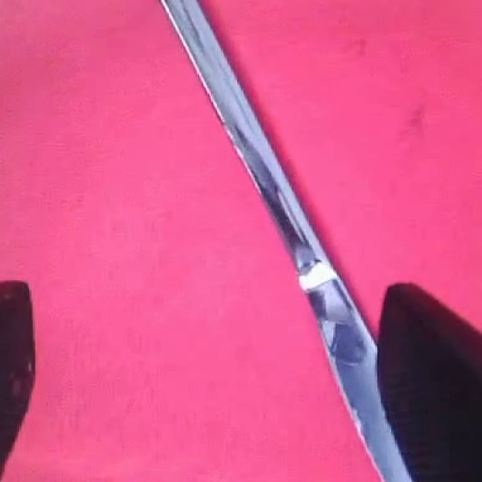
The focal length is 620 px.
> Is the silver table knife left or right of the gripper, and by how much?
45 millimetres right
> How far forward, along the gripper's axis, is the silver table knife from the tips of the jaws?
56 millimetres
